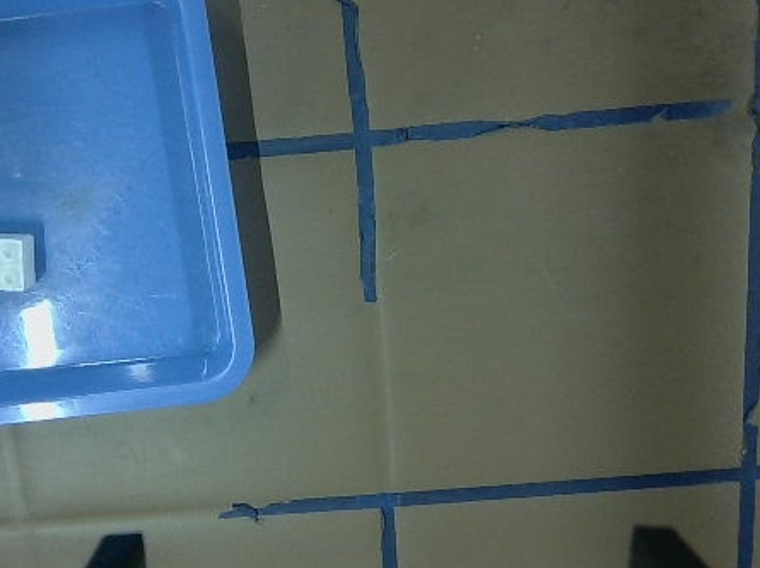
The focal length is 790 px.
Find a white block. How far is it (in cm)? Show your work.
Position in the image: (4, 265)
Edge pixels: (2, 234), (2, 289)
Size in the image = 289 - 234 = 55 px
Real size ≈ 3.3 cm
Distance = focal length · real size / size in the image = 790 · 3.3 / 55 = 47.4 cm
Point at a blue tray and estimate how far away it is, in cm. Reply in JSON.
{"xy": [26, 98], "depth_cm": 47.5}
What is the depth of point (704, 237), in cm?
48.4
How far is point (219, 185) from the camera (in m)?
0.451
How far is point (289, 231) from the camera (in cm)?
48.8
